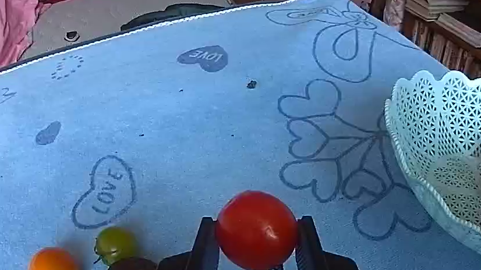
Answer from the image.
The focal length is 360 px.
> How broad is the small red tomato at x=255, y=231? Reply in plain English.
Roughly 1.0 inches.
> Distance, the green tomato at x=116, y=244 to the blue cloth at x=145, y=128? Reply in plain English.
roughly 5.9 inches
